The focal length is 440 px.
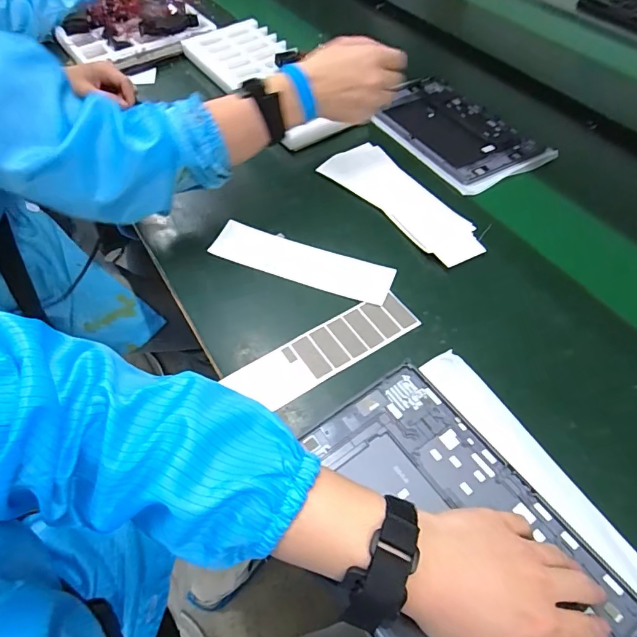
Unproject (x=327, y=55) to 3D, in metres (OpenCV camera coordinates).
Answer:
(0.010, -0.297, 0.497)

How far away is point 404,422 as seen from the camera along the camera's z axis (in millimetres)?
399

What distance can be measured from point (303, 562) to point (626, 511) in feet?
0.92

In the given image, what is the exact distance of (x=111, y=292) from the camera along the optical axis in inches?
28.19

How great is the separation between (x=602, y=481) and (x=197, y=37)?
894mm

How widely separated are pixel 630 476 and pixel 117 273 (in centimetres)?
75.9

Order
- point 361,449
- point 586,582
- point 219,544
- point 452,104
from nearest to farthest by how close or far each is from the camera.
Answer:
point 219,544 < point 586,582 < point 361,449 < point 452,104

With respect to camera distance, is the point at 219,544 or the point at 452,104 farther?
the point at 452,104

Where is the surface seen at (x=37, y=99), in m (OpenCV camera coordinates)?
(-0.255, -0.198, 0.398)

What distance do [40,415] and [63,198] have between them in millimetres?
286

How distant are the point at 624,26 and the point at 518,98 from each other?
1.199ft

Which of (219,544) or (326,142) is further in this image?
(326,142)

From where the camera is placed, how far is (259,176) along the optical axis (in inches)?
23.71

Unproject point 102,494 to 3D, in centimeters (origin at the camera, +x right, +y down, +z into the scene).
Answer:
(-12.3, 10.0, 25.1)

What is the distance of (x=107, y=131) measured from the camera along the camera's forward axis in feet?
1.37

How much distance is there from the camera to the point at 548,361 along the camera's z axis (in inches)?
17.39

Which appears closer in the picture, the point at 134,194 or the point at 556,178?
the point at 134,194

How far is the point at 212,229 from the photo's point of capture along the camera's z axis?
1.793ft

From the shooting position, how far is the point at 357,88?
0.50m

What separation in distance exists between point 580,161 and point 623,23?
48.4cm

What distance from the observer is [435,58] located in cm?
90.0

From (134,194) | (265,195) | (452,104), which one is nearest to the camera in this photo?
(134,194)

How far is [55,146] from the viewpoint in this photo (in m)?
0.41
